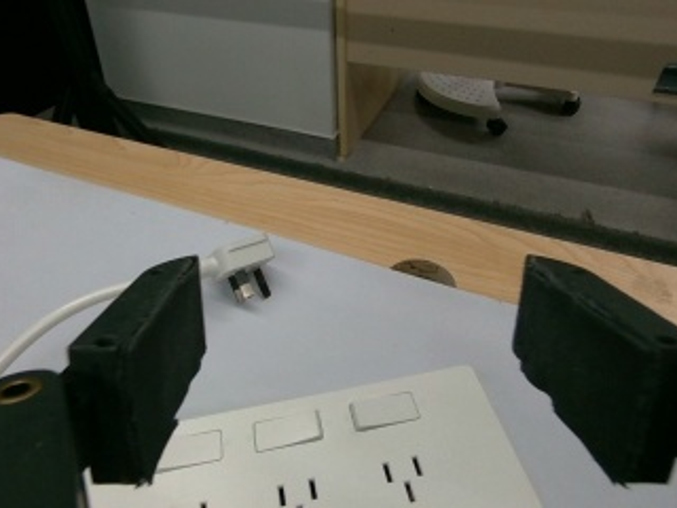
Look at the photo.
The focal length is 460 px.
what is distance of the spot at 557,20 to the camera
1135 millimetres.

Which of these is closer to the viewer: the spot at 616,333 or the spot at 111,185?
The spot at 616,333.

Next: the spot at 519,147 or the spot at 646,350, which is closer to the camera?
The spot at 646,350.

Estimate the camera's range to the spot at 191,117.
1691 millimetres.

Give the depth of the spot at 394,356 relative to the camera.
258 millimetres.

what is distance between the spot at 111,185 and the spot at 519,147
1519 millimetres.

